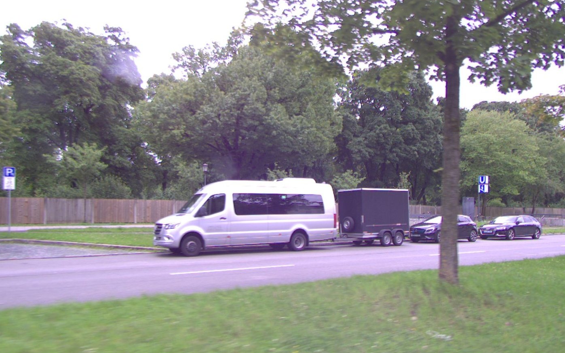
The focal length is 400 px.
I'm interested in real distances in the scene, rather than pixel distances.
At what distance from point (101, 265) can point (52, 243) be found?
6883 mm

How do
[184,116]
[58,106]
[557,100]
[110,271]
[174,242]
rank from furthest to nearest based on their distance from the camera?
1. [58,106]
2. [184,116]
3. [174,242]
4. [557,100]
5. [110,271]

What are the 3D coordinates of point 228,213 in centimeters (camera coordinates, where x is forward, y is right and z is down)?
(1408, -192, 127)

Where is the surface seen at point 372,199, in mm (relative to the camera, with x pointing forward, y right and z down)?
(18241, 4121, 1016)

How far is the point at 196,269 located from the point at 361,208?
409 inches

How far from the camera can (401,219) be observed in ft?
62.5

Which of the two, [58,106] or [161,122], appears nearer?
[161,122]

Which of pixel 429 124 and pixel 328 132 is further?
pixel 429 124

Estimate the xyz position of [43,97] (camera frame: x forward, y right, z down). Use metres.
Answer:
(32.94, -19.77, -6.27)

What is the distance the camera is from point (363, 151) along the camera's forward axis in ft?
151

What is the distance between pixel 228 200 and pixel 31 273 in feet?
22.2

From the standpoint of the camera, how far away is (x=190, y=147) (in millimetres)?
21950

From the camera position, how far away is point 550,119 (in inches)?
417

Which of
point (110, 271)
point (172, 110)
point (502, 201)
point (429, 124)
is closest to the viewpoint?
point (110, 271)

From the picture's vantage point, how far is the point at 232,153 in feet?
78.5

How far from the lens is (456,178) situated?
5.68m

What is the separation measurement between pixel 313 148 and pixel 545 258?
1579 centimetres

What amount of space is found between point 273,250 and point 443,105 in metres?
9.06

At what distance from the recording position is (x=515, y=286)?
595 cm

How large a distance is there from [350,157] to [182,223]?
41.1 metres

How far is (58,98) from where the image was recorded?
3090 centimetres

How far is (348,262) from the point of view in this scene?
10459 mm

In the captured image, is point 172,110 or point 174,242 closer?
point 174,242
